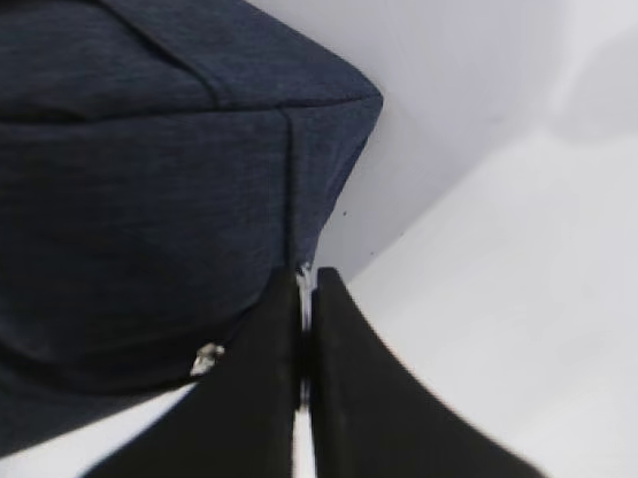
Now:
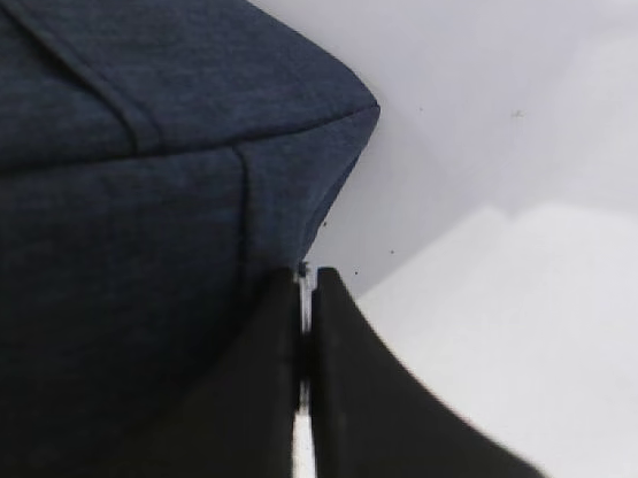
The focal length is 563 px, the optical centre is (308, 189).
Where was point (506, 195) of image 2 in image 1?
[485, 162]
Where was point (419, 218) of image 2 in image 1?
[416, 185]
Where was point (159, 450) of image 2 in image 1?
on the gripper
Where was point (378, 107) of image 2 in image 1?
[382, 97]
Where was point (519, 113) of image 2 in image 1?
[493, 95]
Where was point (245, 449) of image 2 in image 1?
on the gripper
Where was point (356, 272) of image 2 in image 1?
[366, 233]
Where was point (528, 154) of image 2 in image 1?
[501, 128]
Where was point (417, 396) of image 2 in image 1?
on the gripper
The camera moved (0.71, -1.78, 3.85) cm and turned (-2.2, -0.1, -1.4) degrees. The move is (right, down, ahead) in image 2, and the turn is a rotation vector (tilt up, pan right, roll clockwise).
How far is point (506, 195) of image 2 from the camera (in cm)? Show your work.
Match in image 1: (485, 162)
Lens distortion: small
With the camera's turn undone = (485, 162) rotated by (2.2, 0.1, 1.4) degrees = (487, 145)
Parallax in y = 145 - 195 = -50 px
Pixels from centre = 145 - 189 = -44 px
Depth = (focal length * move down - pixels from centre * move ahead) / parallax = (563 * (-1.78) - (-44) * 3.85) / (-50) = (-1002.14 - (-169.4)) / (-50) = -832.74 / (-50) = 16.7 cm
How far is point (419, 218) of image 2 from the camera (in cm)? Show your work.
Match in image 1: (416, 185)
Lens distortion: small
With the camera's turn undone = (416, 185) rotated by (2.2, 0.1, 1.4) degrees = (417, 166)
Parallax in y = 166 - 218 = -52 px
Pixels from centre = 166 - 189 = -23 px
Depth = (focal length * move down - pixels from centre * move ahead) / parallax = (563 * (-1.78) - (-23) * 3.85) / (-52) = (-1002.14 - (-88.55)) / (-52) = -913.59 / (-52) = 17.6 cm
